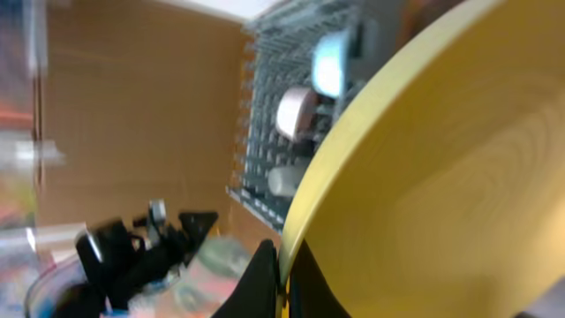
[request] How much distance separates the camera from the surface at [498, 253]?
A: 6 inches
B: 11 inches
C: 22 inches
[reply] A
[request] Are the camera and the surface at [193, 79] separated by more than 60 inches?
A: Yes
B: No
[reply] B
[request] How far is the surface at [200, 286] from where the picture was taken?
A: 80 inches
B: 45 inches
C: 144 inches
D: 258 inches
[reply] B
[request] Which one's further back, the surface at [374, 209] or the surface at [91, 135]?
A: the surface at [374, 209]
B: the surface at [91, 135]
[reply] B
[request] I need the actual distance from the surface at [226, 48] to the surface at [498, 253], not the on-screen one.
A: 40 inches
B: 10 inches
C: 20 inches
D: 5 inches
[reply] A
